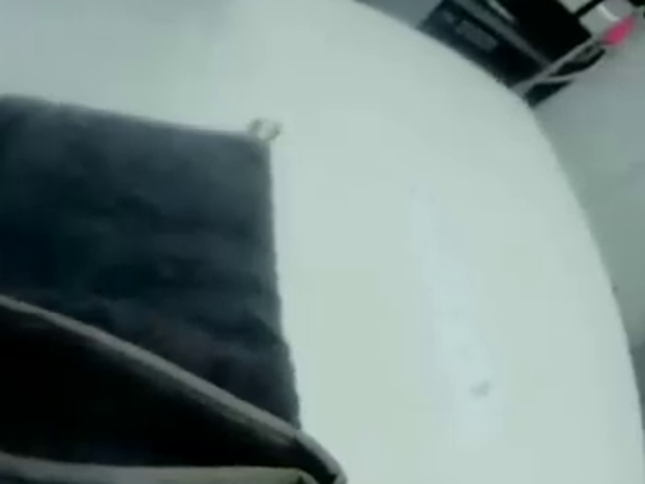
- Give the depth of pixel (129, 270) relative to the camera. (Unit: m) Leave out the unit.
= 0.205
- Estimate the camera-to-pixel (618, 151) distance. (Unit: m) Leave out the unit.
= 1.882
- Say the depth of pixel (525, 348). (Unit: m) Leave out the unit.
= 0.385
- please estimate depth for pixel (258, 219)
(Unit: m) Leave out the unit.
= 0.266
